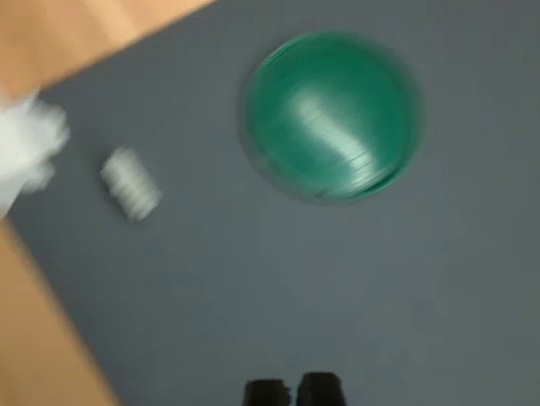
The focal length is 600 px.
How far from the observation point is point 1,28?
29.3 centimetres

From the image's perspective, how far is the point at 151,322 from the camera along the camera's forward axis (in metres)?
0.28

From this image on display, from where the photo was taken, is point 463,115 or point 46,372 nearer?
point 46,372

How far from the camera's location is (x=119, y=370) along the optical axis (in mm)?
276

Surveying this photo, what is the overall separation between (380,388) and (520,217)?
11.4 cm

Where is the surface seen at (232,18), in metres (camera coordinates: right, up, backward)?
(-0.019, 0.095, -0.309)

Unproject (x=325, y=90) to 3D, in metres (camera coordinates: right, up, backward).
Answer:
(0.029, 0.057, -0.306)

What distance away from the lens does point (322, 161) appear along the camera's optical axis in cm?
30.0

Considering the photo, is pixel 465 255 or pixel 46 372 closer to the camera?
pixel 46 372

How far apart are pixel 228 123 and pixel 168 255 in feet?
0.24

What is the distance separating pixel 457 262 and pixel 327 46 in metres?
0.13

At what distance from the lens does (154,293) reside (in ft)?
0.93

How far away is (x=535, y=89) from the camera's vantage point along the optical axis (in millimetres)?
324

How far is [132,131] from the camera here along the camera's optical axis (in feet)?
0.96

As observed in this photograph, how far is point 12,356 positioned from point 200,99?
147 mm

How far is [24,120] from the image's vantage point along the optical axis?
28.7cm

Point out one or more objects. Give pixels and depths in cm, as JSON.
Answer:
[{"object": "green lid", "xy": [329, 115], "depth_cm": 30.4}, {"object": "white terminal", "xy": [130, 182], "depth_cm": 27.0}]
